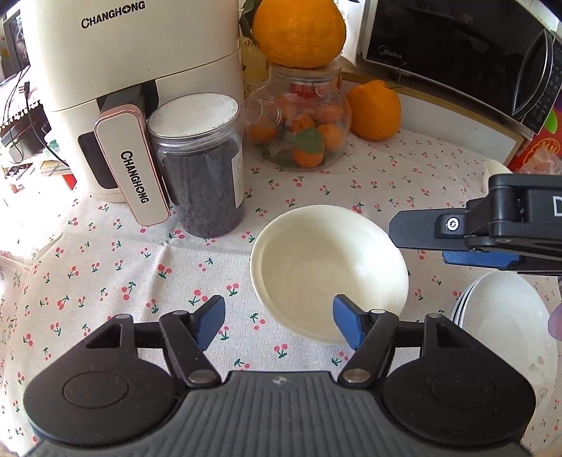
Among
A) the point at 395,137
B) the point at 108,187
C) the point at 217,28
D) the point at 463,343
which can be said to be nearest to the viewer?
the point at 463,343

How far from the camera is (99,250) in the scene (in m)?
0.24

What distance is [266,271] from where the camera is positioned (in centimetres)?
17.2

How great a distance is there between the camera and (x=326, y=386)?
0.06m

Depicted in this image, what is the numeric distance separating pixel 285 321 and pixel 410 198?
10.12 inches

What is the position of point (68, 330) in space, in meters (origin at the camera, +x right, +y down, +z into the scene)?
(-0.205, 0.090, 0.181)

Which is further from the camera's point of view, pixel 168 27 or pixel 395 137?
pixel 395 137

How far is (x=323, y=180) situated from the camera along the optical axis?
308 mm

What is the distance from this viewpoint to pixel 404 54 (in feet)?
0.96

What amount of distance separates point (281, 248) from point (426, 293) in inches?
6.54

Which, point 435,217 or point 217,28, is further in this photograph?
point 217,28

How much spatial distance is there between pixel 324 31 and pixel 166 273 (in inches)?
10.64

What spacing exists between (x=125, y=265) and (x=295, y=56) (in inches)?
10.40

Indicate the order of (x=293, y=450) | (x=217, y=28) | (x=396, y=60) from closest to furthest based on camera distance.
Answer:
(x=293, y=450) → (x=217, y=28) → (x=396, y=60)

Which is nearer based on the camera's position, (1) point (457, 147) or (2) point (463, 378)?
(2) point (463, 378)

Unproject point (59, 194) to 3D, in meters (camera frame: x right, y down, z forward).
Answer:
(-0.320, -0.065, 0.277)

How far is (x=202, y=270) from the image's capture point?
0.767 feet

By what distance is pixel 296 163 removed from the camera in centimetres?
31.2

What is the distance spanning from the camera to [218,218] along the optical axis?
9.36 inches

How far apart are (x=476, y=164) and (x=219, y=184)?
501 millimetres

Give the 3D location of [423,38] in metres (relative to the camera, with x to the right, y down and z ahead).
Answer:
(0.222, -0.306, 0.264)

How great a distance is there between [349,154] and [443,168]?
0.18 metres

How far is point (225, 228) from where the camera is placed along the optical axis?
0.25 meters
